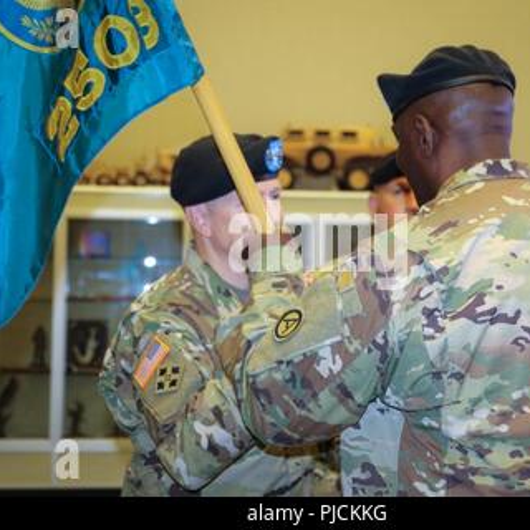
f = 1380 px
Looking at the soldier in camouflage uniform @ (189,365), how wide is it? Around 1.7 feet
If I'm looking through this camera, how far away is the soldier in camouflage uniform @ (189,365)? Around 9.7 feet
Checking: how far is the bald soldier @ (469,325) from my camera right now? Around 7.9 feet
